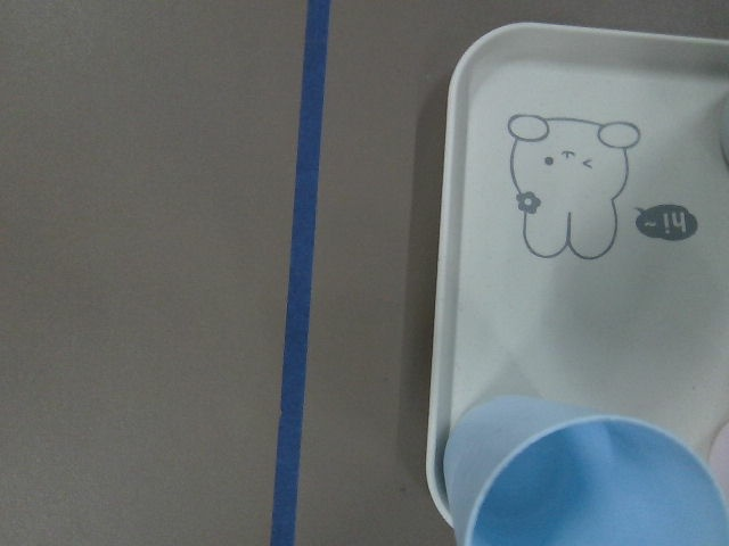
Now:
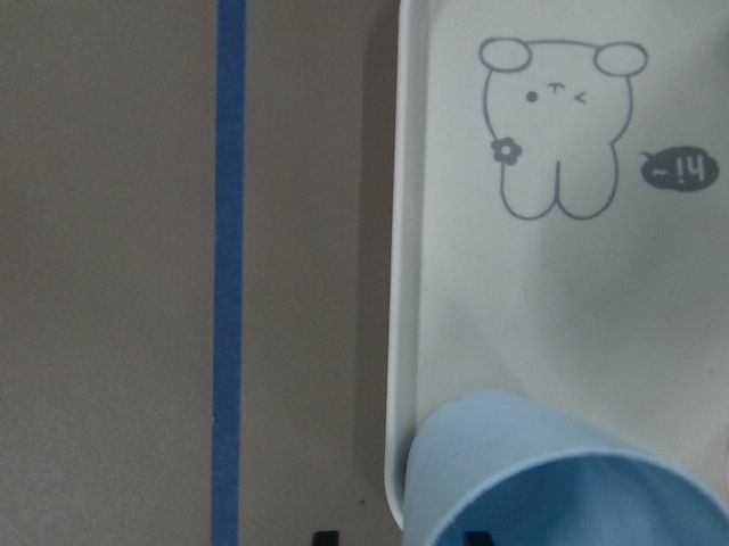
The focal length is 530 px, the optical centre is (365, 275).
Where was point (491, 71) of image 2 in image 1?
[517, 139]
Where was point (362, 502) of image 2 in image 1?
[402, 490]
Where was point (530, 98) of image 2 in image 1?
[547, 162]
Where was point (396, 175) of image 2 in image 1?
[442, 217]
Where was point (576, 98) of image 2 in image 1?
[584, 163]
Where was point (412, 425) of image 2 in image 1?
[448, 424]
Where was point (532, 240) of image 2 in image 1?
[548, 274]
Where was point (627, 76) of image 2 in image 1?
[624, 148]
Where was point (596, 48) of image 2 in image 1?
[600, 125]
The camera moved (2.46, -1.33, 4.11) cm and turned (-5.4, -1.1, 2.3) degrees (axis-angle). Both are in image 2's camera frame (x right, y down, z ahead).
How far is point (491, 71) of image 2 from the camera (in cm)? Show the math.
Match in image 1: (517, 139)
Lens distortion: small
Without the rotation = (517, 139) rotated by (5.4, 1.1, -2.3) degrees = (526, 77)
Disparity in x = 526 - 491 = 35 px
Pixels from centre = 526 - 365 = 161 px
Depth = (focal length · move right - pixels from centre · move ahead) / disparity = (530 · 2.46 - 161 · 4.11) / 35 = (1303.8 - 661.71) / 35 = 642.09 / 35 = 18.3 cm
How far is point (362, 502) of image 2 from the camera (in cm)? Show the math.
Match in image 1: (402, 490)
Lens distortion: small
Without the rotation = (402, 490) rotated by (5.4, 1.1, -2.3) degrees = (418, 432)
Disparity in y = 432 - 502 = -70 px
Pixels from centre = 432 - 275 = 157 px
Depth = (focal length · move down - pixels from centre · move ahead) / disparity = (530 · (-1.33) - 157 · 4.11) / (-70) = (-704.9 - 645.27) / (-70) = -1350.17 / (-70) = 19.3 cm
